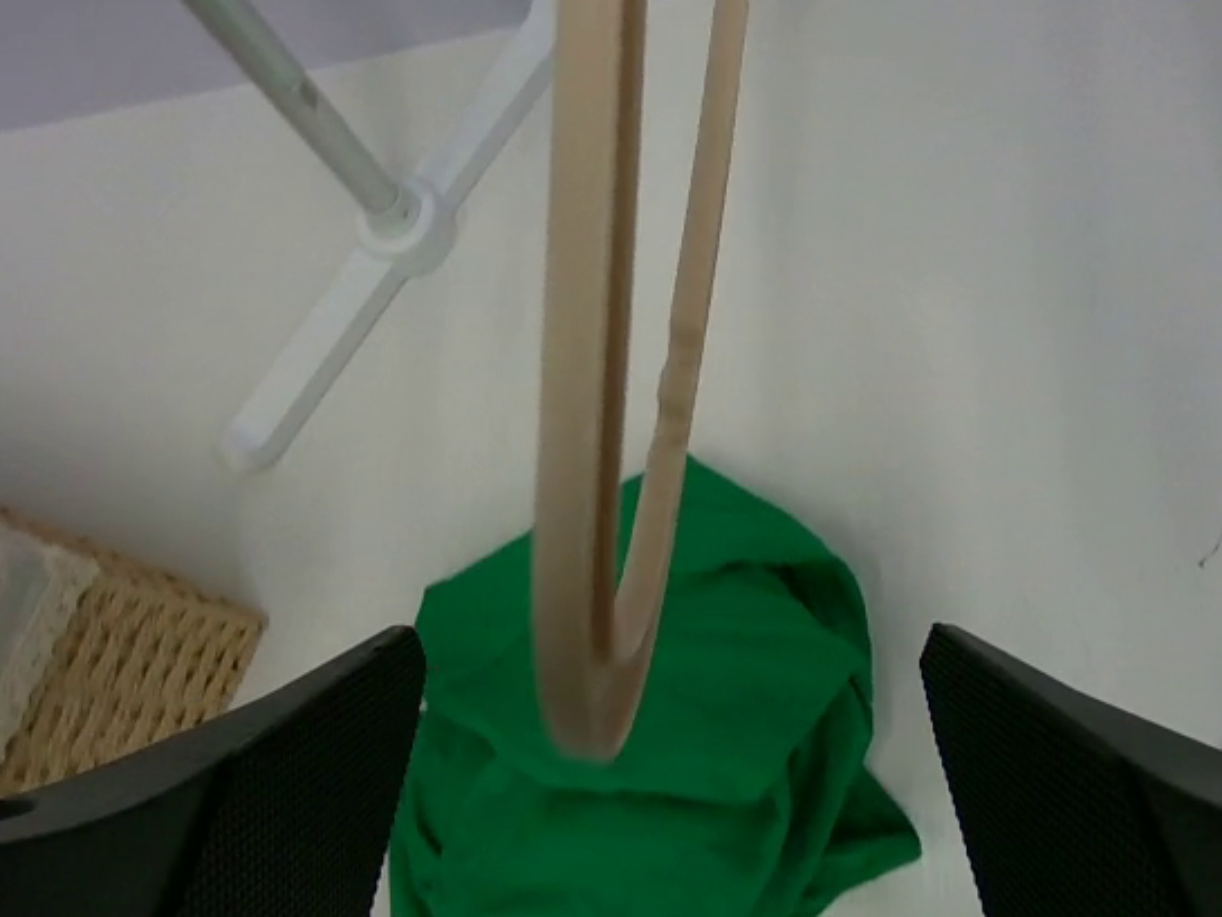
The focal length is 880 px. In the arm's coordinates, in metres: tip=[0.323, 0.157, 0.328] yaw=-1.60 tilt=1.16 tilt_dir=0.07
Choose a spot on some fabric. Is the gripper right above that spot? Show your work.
Fabric: at (570, 897)
Going straight down, the gripper lands at: (798, 727)
Gap right in the picture ≈ -0.099 m
Gap up in the picture ≈ -0.069 m
Picture right, in the arm's axes = (cos(yaw), sin(yaw)) = (cos(-1.60), sin(-1.60)) = (-0.029, -1.000)
Picture up, in the arm's axes = (-sin(yaw), cos(yaw)) = (1.000, -0.029)
Move = gap right × picture right + gap up × picture up = -0.099 × (-0.029, -1.000) + (-0.069) × (1.000, -0.029) = (-0.066, 0.101) m
Goal = tip + move = (0.323, 0.157) + (-0.066, 0.101) = (0.257, 0.258) m
Distance to move = √((-0.066)² + 0.101²) = 0.121 m
Lined up (within 0.02 m)? 0.121 ≥ 0.02, so no
